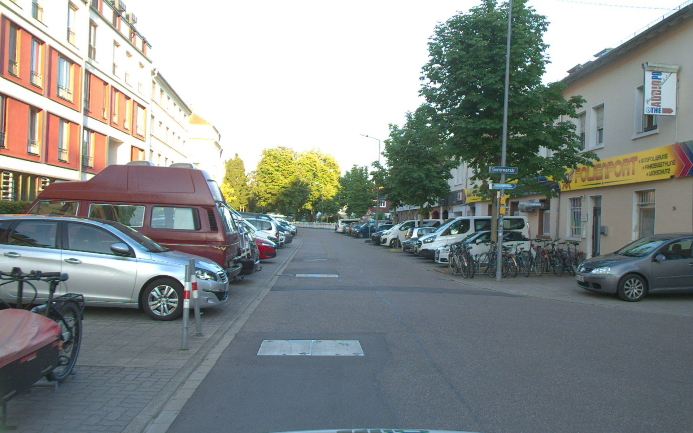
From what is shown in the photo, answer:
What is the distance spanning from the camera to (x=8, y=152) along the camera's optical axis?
28502 millimetres

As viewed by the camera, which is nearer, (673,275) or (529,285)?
(673,275)

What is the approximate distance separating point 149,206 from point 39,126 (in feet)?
81.2

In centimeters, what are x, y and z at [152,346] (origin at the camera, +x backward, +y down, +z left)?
(-712, 156, 244)

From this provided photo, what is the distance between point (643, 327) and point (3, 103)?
29.5 meters

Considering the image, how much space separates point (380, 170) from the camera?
50.2 m

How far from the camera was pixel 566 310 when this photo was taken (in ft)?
38.7

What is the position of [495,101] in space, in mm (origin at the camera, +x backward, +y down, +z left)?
(-20689, -3762, -5090)

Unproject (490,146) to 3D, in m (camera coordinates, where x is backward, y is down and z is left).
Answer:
(-19.88, -2.17, -4.71)

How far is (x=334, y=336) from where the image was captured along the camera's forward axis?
26.7 feet

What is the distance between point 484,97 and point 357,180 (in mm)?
53925

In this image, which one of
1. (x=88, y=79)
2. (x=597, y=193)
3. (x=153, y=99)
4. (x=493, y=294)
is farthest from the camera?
(x=153, y=99)

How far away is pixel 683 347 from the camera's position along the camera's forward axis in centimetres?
804

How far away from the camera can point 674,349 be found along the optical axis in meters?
7.96

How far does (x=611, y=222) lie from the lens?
22.3 metres

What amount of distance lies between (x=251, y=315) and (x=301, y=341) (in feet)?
7.69

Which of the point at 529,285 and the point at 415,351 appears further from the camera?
the point at 529,285

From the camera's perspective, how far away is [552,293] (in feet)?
48.4

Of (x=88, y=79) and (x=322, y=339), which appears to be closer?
(x=322, y=339)

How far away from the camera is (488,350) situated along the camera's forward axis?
760 cm

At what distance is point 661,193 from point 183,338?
55.3 feet

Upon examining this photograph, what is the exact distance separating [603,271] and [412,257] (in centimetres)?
1677

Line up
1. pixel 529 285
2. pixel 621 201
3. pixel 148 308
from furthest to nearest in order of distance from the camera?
pixel 621 201
pixel 529 285
pixel 148 308
